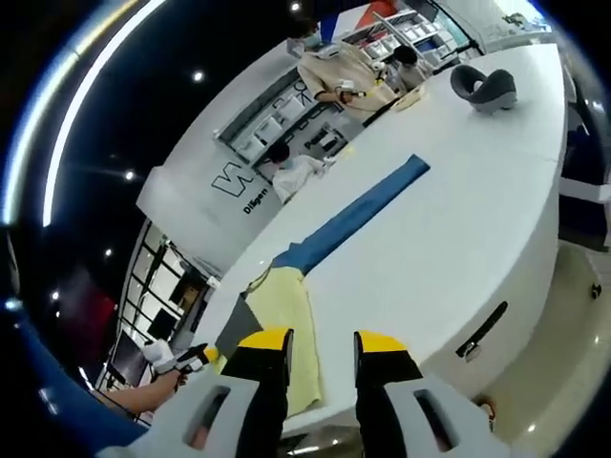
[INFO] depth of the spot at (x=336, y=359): 0.6 feet
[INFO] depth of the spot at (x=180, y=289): 10.8 feet
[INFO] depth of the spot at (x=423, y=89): 2.4 feet
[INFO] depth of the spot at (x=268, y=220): 9.7 feet
